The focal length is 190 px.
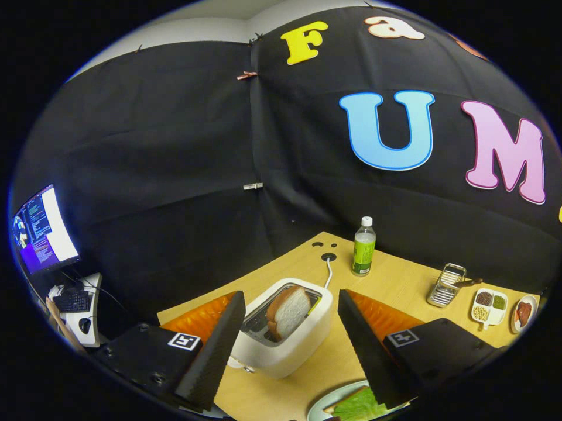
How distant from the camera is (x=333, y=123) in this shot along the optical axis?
64.8 centimetres

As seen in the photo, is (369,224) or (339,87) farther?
(339,87)

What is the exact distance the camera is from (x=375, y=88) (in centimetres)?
45.6

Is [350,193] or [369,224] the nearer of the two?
[369,224]

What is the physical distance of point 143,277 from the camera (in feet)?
2.186

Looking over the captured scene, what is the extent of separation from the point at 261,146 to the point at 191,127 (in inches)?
14.91

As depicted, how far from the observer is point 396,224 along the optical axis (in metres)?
0.602

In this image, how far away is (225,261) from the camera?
946 mm

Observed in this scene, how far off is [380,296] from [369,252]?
155 millimetres

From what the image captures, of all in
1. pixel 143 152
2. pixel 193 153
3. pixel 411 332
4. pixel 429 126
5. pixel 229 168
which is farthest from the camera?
pixel 229 168

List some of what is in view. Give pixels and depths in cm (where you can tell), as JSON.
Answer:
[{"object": "white rectangular toaster", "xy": [288, 328], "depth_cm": 23.6}, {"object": "pale round plate", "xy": [323, 405]}, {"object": "light wooden table", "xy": [317, 362]}, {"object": "green plastic bottle", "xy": [363, 247], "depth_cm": 50.5}, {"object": "divided white dish", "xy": [489, 307]}, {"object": "wire rack", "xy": [447, 285]}]

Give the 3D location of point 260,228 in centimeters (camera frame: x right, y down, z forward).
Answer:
(-11.7, 11.4, 106.7)

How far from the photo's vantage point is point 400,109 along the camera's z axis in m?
0.433

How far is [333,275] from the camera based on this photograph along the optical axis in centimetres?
56.2

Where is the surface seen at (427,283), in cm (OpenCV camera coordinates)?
(44.1, 25.1, 41.7)

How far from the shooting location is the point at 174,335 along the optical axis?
63mm

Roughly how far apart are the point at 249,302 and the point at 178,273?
19.76 inches

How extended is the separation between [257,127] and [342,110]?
47.2 centimetres
